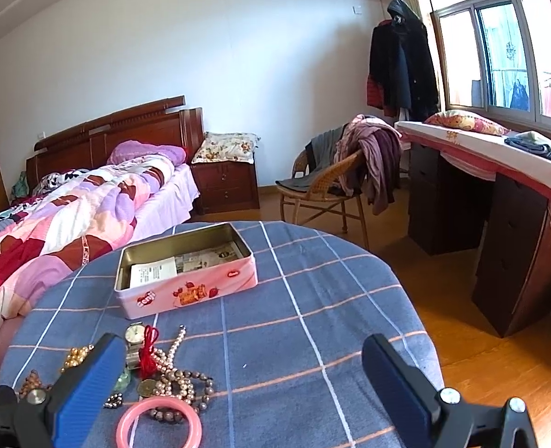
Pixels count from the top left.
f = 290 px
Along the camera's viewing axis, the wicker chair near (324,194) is 1338 millimeters out.
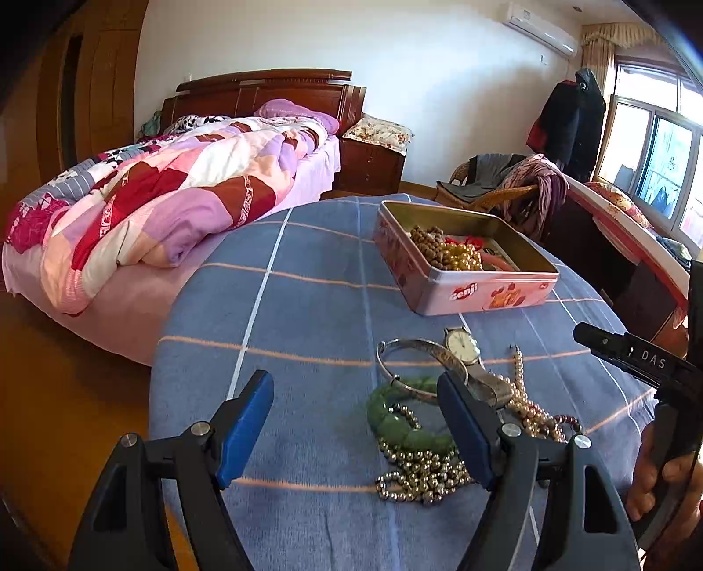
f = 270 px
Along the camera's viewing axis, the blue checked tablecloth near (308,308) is 217 millimeters out.
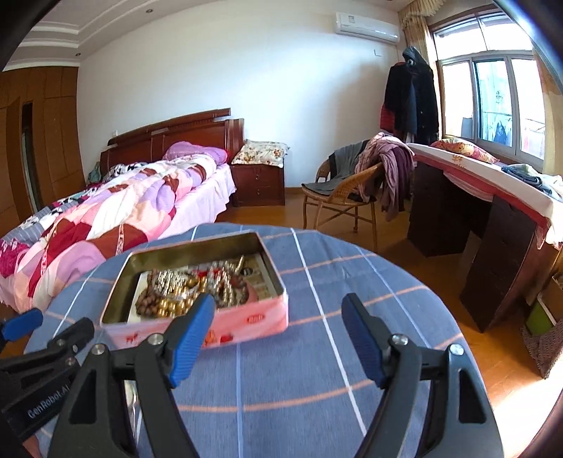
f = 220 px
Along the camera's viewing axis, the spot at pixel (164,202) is 868 millimeters out.
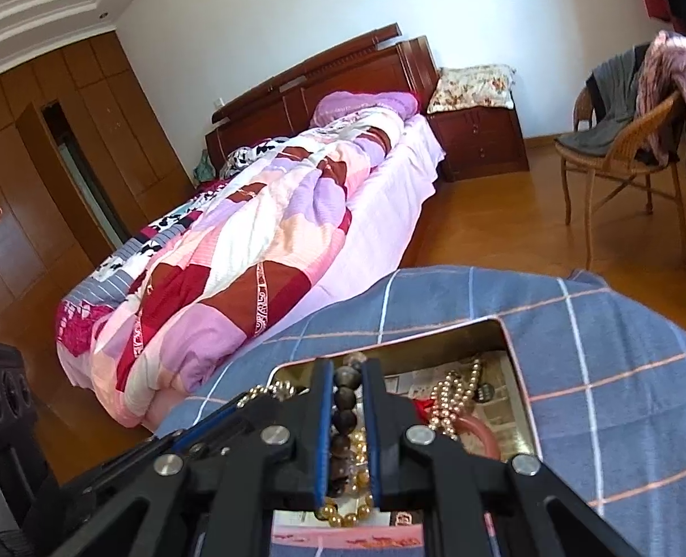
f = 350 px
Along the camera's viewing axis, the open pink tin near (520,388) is 195 millimeters out.
